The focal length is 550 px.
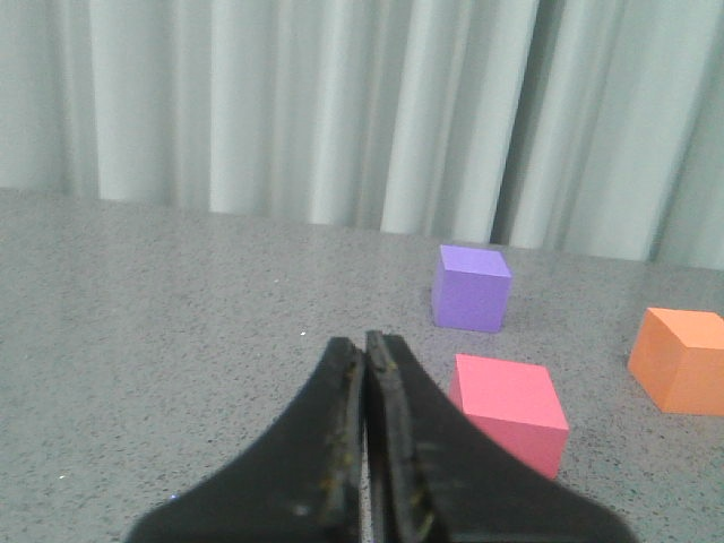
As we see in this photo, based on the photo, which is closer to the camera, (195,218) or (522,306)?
(522,306)

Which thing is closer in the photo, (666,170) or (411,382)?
(411,382)

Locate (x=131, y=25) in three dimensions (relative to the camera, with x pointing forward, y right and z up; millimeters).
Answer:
(662, -274, 261)

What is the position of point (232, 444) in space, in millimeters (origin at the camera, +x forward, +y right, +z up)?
(354, -83, -125)

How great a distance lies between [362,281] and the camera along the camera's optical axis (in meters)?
0.59

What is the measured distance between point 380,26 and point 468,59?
0.11 m

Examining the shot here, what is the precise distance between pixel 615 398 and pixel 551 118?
368mm

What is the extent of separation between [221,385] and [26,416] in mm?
122

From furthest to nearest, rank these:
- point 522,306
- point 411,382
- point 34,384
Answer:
point 522,306, point 34,384, point 411,382

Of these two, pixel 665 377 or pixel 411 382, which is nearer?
pixel 411 382

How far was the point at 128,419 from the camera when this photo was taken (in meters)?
0.36

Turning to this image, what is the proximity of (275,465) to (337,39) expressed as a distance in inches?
24.94

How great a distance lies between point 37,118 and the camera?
71.3 cm

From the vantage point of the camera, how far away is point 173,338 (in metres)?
0.46

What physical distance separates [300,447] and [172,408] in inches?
13.29

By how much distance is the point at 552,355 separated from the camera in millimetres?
493

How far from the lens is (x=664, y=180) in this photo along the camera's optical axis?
699 millimetres

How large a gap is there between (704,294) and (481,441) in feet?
2.27

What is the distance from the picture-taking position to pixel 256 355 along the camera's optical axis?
0.44 meters

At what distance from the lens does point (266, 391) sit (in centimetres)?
40.4

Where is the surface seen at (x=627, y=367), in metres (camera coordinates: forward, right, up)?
(0.488, 0.231, -0.105)

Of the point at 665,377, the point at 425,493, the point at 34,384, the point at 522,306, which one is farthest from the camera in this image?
the point at 522,306

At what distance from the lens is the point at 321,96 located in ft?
2.22
